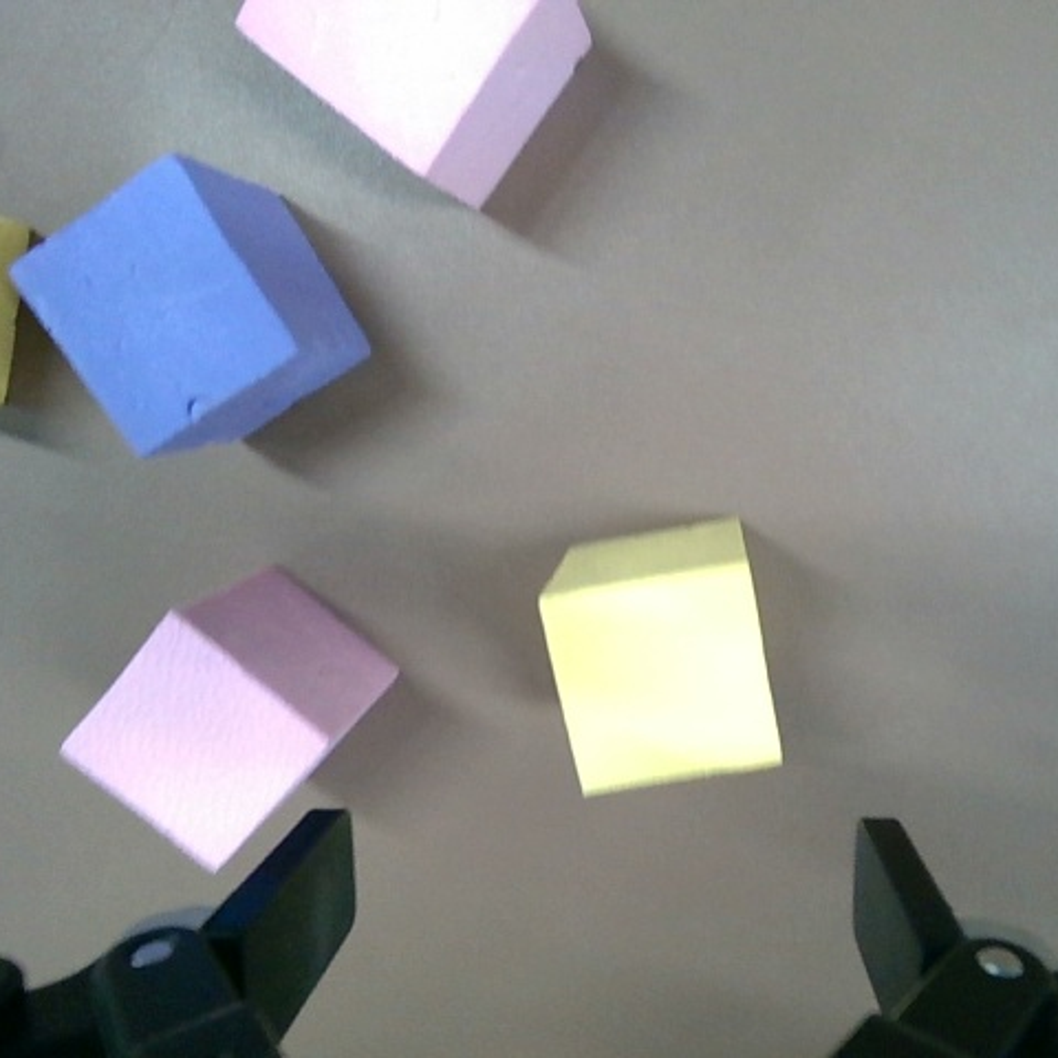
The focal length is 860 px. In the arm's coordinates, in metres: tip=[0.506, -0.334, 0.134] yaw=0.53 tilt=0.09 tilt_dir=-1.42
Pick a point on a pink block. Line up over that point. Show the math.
Pink block: pixel (247, 684)
Spot straight below the gripper: (631, 713)
Error right in the picture ~ -0.112 m
Error up in the picture ~ 0.007 m
Picture right, in the arm's axes = (cos(yaw), sin(yaw)) = (cos(0.53), sin(0.53)) = (0.863, 0.506)
Picture up, in the arm's axes = (-sin(yaw), cos(yaw)) = (-0.506, 0.863)
Move = error right * picture right + error up * picture up = -0.112 * (0.863, 0.506) + 0.007 * (-0.506, 0.863) = (-0.100, -0.051) m
New position = tip + move = (0.506, -0.334) + (-0.100, -0.051) = (0.406, -0.385) m
Length of the move = sqrt((-0.100)**2 + (-0.051)**2) = 0.112 m
Lined up to begin with (within 0.02 m)? 0.112 >= 0.02, so no
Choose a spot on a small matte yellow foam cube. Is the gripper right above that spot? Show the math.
Small matte yellow foam cube: pixel (649, 618)
Spot straight below the gripper: (631, 713)
Error right in the picture ~ 0.005 m
Error up in the picture ~ 0.028 m
Picture right, in the arm's axes = (cos(yaw), sin(yaw)) = (cos(0.53), sin(0.53)) = (0.863, 0.506)
Picture up, in the arm's axes = (-sin(yaw), cos(yaw)) = (-0.506, 0.863)
Move = error right * picture right + error up * picture up = 0.005 * (0.863, 0.506) + 0.028 * (-0.506, 0.863) = (-0.010, 0.027) m
New position = tip + move = (0.506, -0.334) + (-0.010, 0.027) = (0.496, -0.307) m
Length of the move = sqrt((-0.010)**2 + 0.027**2) = 0.029 m
Lined up (within 0.02 m)? 0.029 >= 0.02, so no
